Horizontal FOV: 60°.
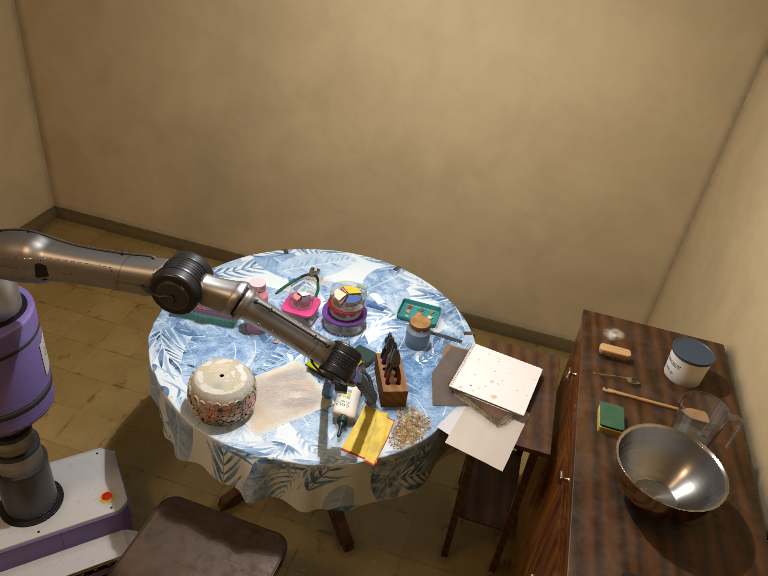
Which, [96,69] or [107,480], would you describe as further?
[96,69]

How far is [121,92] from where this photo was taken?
11.579ft

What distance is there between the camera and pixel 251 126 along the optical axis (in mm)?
3423

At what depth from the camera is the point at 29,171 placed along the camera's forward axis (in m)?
3.822

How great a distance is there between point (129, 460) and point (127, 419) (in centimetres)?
23.1

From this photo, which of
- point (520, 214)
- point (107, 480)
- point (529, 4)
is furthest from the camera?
point (520, 214)

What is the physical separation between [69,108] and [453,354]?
2.690m

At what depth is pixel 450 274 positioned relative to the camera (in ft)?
11.718

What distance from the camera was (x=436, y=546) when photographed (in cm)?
256.5

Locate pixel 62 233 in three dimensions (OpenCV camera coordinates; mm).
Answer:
(-1927, -327, 4001)

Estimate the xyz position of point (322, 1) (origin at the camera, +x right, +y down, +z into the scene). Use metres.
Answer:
(-0.275, -1.281, 2.984)

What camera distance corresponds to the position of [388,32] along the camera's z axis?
9.767ft

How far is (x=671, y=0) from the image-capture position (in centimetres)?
261.0

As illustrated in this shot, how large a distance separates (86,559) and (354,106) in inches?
86.72

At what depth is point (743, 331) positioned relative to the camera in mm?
2109

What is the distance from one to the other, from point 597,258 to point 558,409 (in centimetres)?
121.2

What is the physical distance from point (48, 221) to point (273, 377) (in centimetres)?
266.2

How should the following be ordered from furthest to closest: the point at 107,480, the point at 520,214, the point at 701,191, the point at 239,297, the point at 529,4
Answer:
1. the point at 520,214
2. the point at 701,191
3. the point at 529,4
4. the point at 107,480
5. the point at 239,297

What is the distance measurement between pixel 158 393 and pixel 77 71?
2.267m

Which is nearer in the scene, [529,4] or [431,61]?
[529,4]

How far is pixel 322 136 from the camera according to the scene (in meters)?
3.343

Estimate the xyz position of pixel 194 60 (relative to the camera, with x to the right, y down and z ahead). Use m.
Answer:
(-0.940, -1.129, 3.313)

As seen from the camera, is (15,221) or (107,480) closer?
(107,480)
